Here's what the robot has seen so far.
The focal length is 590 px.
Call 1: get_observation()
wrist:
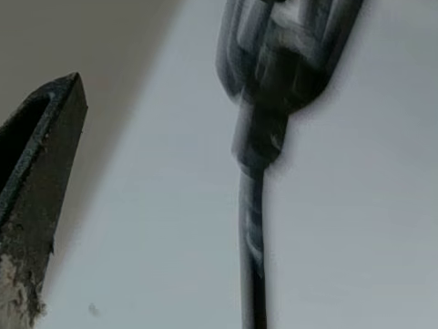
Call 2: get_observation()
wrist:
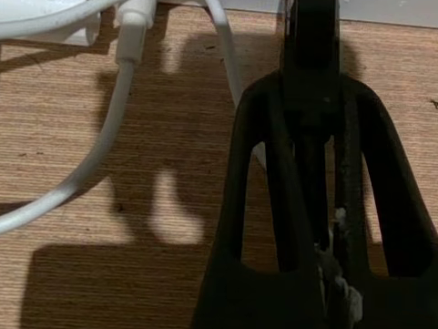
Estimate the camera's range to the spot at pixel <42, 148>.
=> 14.3cm
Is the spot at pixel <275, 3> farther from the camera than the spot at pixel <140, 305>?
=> Yep
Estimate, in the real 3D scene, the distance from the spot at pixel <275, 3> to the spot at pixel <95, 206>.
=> 6.8cm
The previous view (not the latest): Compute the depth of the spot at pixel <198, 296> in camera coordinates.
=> 42.5cm
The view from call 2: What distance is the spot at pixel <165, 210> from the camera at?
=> 13.7cm
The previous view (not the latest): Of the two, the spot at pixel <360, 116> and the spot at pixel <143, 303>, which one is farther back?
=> The spot at pixel <360, 116>
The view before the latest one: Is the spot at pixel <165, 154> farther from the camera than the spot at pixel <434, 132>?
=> Nope
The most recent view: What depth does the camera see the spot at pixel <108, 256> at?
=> 13.4cm
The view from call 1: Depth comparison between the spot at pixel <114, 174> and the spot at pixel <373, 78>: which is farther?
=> The spot at pixel <373, 78>
